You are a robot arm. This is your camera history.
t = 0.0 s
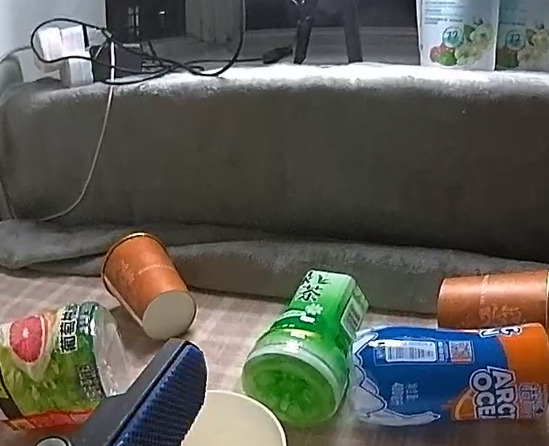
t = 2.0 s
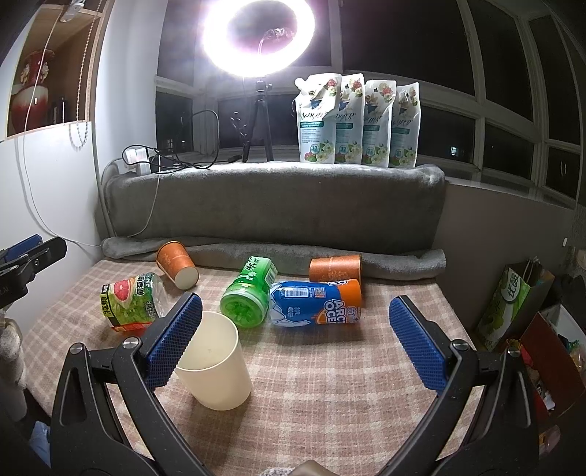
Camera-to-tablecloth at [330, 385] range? 211 millimetres
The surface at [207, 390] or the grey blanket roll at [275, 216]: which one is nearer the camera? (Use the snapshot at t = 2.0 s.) The surface at [207, 390]
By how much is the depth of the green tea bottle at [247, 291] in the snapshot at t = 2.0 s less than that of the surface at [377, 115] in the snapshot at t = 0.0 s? 118 millimetres
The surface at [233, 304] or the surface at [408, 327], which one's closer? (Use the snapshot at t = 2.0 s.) The surface at [408, 327]
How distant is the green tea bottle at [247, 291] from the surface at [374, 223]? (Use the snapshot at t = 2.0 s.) 268 millimetres
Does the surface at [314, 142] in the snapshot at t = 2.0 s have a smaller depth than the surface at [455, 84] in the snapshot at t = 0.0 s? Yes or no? No
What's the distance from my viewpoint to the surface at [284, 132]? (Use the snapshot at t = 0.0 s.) 439 millimetres
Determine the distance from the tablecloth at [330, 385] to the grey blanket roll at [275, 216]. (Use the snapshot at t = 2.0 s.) 312 millimetres
